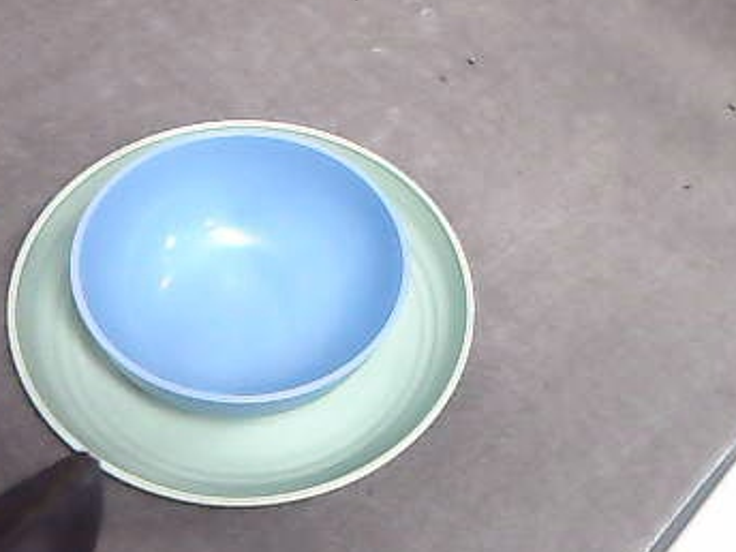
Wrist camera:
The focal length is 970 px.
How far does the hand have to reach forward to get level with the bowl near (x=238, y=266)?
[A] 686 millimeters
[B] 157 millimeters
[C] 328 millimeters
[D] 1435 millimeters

C

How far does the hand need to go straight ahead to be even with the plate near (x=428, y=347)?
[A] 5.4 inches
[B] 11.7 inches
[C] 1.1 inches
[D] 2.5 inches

B

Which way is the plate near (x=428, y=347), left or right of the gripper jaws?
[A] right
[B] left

B

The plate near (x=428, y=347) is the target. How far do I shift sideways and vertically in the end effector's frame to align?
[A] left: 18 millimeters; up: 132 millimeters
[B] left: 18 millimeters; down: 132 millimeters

B

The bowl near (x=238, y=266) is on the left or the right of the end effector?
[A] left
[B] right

A

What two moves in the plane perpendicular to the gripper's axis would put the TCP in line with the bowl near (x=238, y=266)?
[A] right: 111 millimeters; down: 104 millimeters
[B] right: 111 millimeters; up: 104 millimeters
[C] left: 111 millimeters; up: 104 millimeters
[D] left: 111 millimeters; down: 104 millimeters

D

